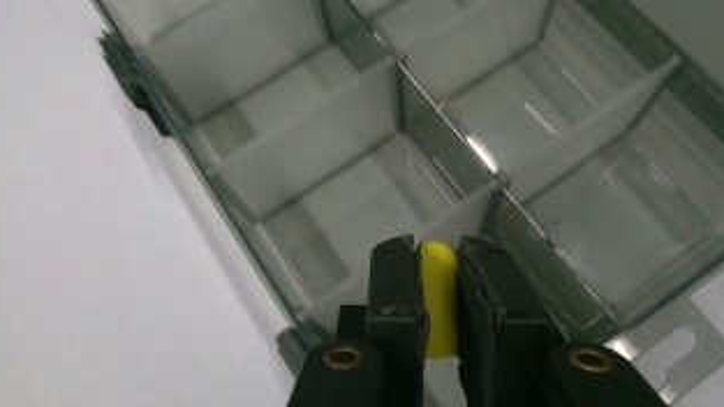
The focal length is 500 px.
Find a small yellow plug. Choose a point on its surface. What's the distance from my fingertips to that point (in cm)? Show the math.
Where the fingertips would meet: pixel (425, 269), depth ≈ 11.2 cm
Small yellow plug: pixel (438, 299), depth ≈ 9.4 cm
Ahead = object depth − fingertip depth = 9.4 − 11.2 = -1.8 cm
Right of the fingertips ≈ 0.1 cm
Down from the fingertips ≈ 0.5 cm
Total distance = √(ahead² + right² + down²) = √((-1.8)² + 0.1² + 0.5²) = 1.9 cm
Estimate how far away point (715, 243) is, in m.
0.160
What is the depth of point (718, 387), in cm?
15.1
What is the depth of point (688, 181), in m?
0.168
